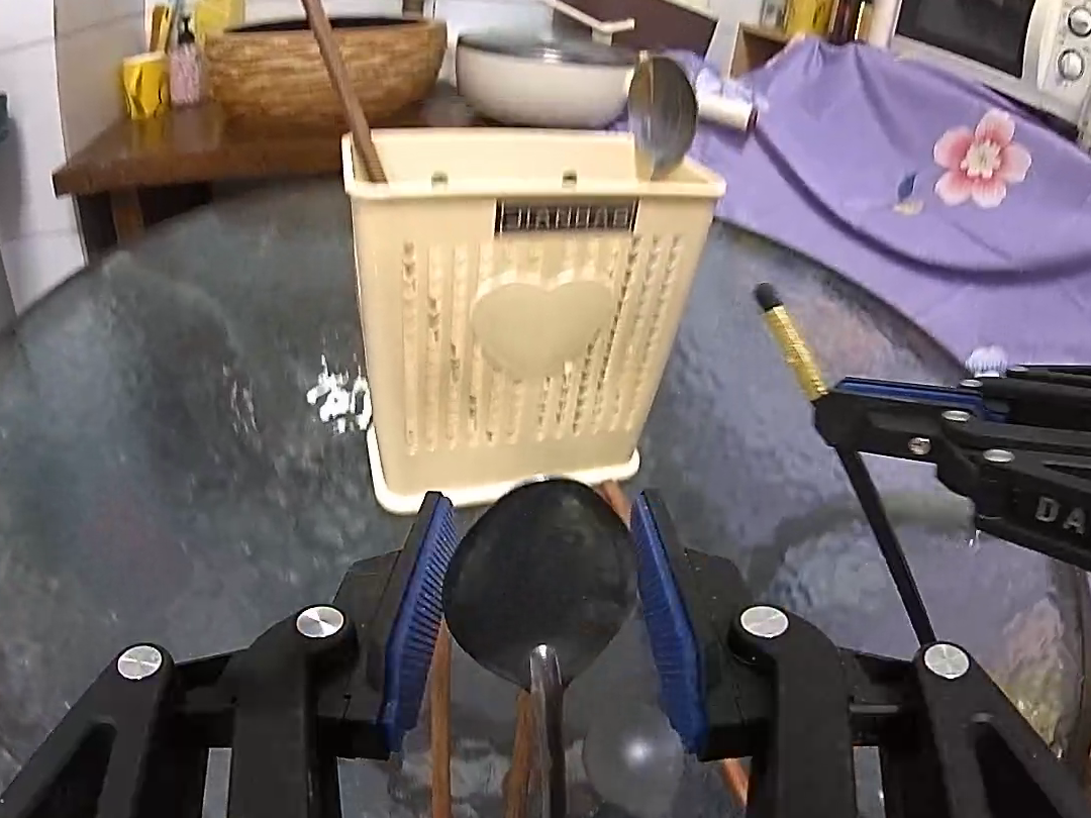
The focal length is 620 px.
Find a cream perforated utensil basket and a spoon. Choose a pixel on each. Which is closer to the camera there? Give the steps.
Cream perforated utensil basket: pixel (521, 271), depth ≈ 22.1 cm
Spoon: pixel (633, 749), depth ≈ 19.1 cm
Depths: 19.1 < 22.1
Answer: spoon
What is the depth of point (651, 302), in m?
0.249
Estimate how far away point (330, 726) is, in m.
0.063
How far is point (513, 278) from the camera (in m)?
0.222
